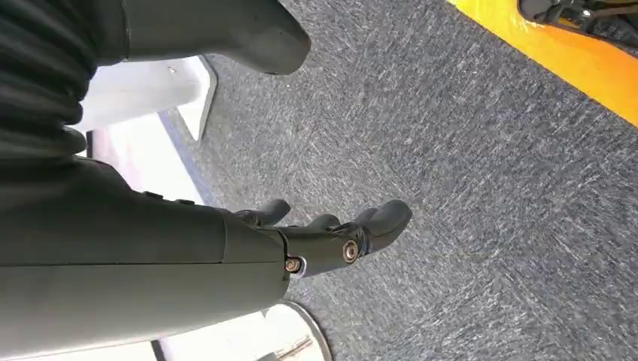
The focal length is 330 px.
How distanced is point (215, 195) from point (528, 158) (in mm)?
1059

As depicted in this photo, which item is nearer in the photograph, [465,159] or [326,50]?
[465,159]

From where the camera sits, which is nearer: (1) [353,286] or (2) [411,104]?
(2) [411,104]

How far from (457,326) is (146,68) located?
119.2cm

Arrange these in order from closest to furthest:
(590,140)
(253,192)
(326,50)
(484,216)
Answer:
(590,140) < (484,216) < (326,50) < (253,192)

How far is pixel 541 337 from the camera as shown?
520mm

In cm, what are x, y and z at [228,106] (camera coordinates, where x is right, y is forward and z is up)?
(-30.5, 108.7, 25.6)

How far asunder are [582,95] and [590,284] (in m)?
0.267

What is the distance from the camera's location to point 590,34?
0.403 meters

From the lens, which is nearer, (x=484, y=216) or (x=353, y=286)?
(x=484, y=216)

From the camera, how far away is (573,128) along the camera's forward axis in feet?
1.446

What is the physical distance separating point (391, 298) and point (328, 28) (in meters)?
0.621

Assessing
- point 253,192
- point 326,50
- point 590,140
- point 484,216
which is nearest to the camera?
point 590,140

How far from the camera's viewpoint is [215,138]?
46.62 inches

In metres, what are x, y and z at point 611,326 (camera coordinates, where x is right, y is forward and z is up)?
(0.409, 0.453, -0.201)

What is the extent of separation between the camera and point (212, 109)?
116.8 cm

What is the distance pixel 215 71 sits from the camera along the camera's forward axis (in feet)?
3.660

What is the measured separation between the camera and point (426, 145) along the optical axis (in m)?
0.604

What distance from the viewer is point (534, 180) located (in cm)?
48.5

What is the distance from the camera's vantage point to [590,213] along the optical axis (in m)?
0.444

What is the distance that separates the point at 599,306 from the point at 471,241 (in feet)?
0.613

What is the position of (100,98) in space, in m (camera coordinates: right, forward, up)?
(-0.653, 0.962, 0.251)

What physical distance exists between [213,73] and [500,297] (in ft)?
3.472
